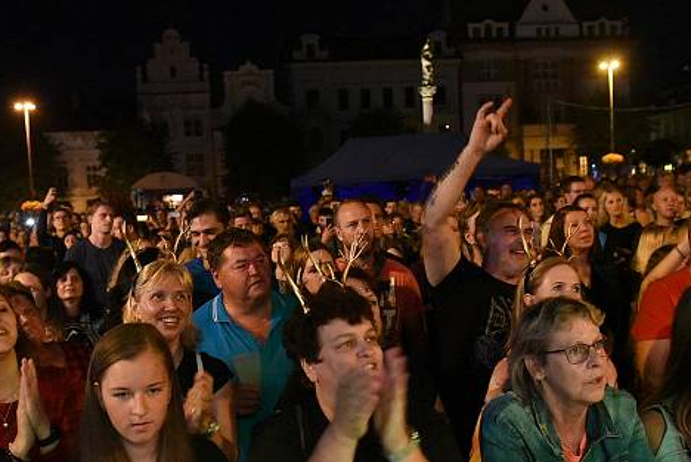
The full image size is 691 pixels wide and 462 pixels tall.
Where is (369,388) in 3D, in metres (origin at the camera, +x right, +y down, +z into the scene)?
(0.06, 0.41, 2.28)

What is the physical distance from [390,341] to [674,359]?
1.67 m

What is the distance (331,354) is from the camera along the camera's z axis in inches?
111

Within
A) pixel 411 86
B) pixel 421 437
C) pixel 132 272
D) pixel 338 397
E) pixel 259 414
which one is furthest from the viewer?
pixel 411 86

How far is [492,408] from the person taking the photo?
10.1 feet

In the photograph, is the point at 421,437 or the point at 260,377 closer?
the point at 421,437

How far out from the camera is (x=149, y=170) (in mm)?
56965

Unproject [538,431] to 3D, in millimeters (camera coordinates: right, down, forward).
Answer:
(644, 671, 2944)

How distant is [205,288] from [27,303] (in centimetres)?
181

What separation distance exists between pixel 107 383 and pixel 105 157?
187 ft

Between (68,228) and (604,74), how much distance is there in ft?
191

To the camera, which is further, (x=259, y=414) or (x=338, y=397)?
(x=259, y=414)

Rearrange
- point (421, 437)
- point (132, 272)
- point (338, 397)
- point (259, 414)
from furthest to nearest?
1. point (132, 272)
2. point (259, 414)
3. point (421, 437)
4. point (338, 397)

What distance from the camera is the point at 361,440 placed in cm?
282

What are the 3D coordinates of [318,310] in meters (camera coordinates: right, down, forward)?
(-0.09, 0.26, 2.90)

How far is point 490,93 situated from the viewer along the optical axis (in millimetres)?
63884

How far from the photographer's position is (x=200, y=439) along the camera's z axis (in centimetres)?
308

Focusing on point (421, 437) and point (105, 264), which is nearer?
point (421, 437)

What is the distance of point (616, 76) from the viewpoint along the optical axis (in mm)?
66612

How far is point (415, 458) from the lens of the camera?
249 centimetres

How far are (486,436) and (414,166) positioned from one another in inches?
715

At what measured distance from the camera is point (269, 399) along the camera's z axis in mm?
4201

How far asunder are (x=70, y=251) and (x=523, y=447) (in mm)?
6675
